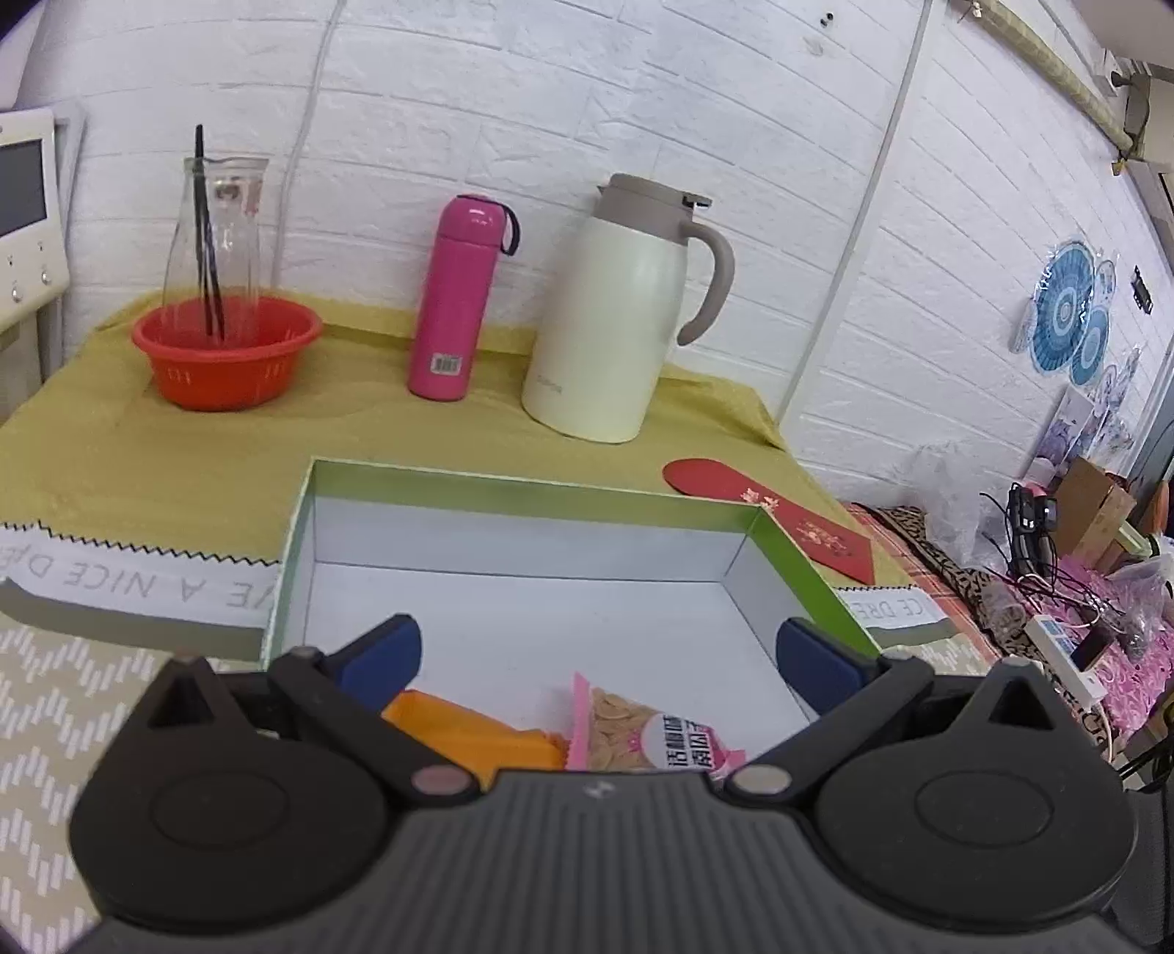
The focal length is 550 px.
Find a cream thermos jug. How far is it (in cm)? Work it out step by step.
Pixel: (624, 308)
Edge pixels: (557, 275), (689, 344)
Apparent size = √((689 − 557)² + (344 − 275)²) = 149 px
Real size ≈ 14.3 cm
Depth = focal length × real size ÷ apparent size = 550 × 14.3 ÷ 149 = 52.8 cm
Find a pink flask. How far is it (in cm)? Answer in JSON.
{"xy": [456, 297], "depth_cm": 47.0}
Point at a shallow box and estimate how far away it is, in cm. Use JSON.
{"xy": [529, 495], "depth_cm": 29.4}
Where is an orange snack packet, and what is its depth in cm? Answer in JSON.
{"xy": [478, 738], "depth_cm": 19.8}
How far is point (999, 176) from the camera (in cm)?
61.6
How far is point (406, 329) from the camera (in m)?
0.531
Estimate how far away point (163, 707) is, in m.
0.062
